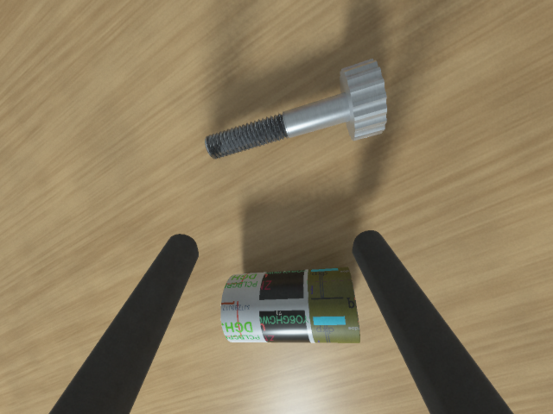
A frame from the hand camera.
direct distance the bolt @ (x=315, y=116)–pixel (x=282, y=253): 74 mm
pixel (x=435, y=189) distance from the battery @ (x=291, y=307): 87 mm
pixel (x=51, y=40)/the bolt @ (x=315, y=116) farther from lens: Pixel (x=51, y=40)
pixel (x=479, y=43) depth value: 94 mm
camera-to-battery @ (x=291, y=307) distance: 97 mm
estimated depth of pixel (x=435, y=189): 107 mm
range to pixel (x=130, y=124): 133 mm
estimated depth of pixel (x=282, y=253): 127 mm
